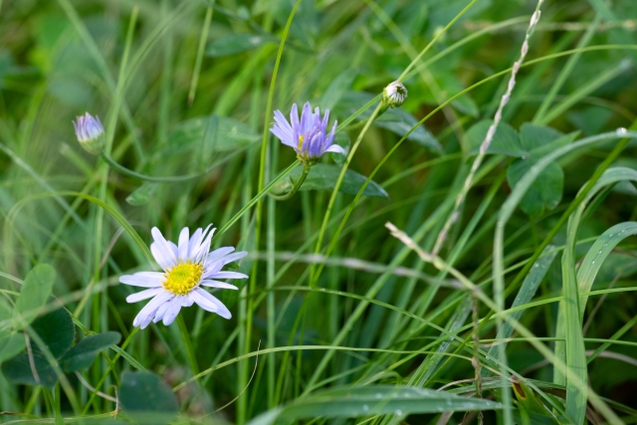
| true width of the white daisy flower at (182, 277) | 30 millimeters |
